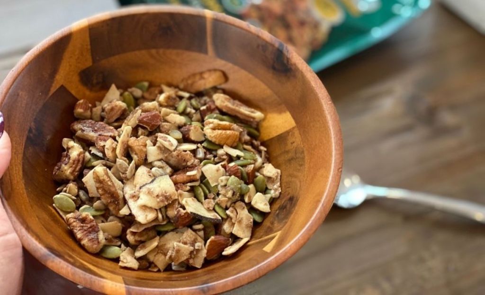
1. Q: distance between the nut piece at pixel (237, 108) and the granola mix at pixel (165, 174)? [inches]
It comes to 2.2 inches.
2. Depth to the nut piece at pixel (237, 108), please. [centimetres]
Maybe 36.5 centimetres.
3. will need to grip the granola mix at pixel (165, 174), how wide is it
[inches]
Probably around 4.0 inches.
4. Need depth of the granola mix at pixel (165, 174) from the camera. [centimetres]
Estimated at 33.6 centimetres.
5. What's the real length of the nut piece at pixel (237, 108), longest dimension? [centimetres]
2.7 centimetres or so.
